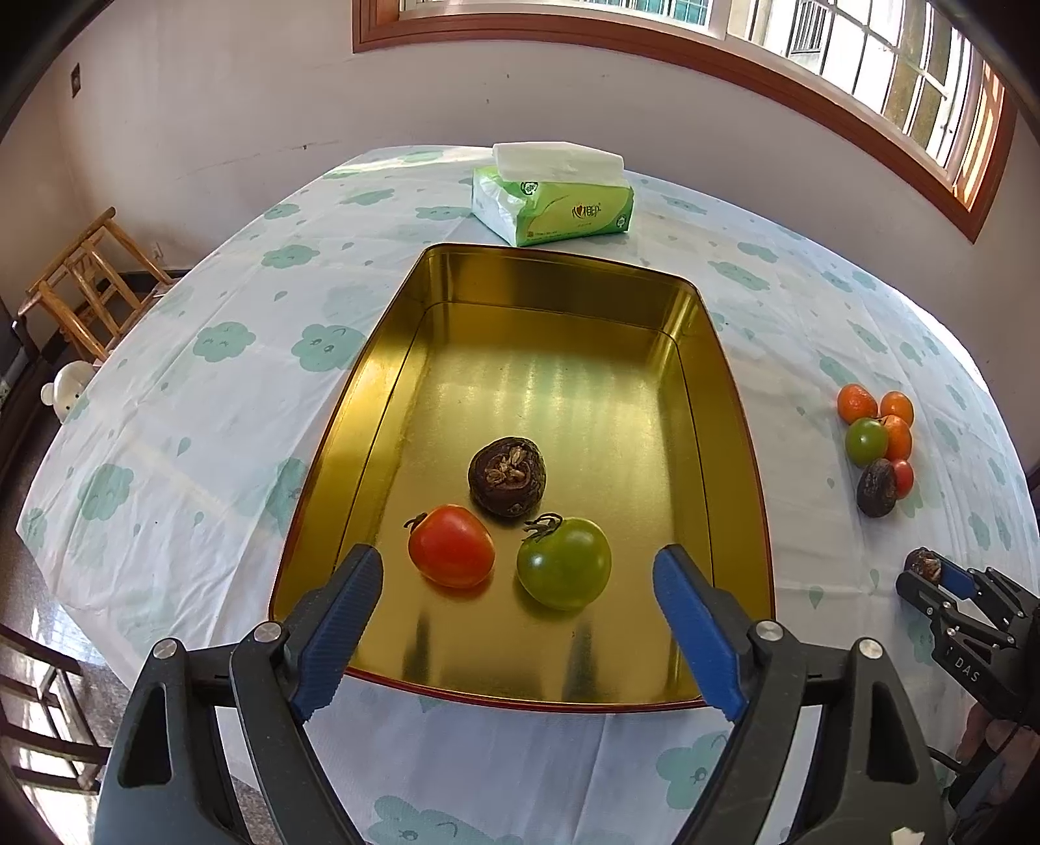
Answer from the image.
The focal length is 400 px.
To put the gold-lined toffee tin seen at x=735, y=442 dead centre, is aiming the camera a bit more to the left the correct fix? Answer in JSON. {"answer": "no"}
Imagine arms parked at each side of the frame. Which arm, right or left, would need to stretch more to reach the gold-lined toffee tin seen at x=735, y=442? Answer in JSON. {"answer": "left"}
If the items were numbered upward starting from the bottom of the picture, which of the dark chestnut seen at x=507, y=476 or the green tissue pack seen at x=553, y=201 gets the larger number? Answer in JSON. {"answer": "the green tissue pack"}
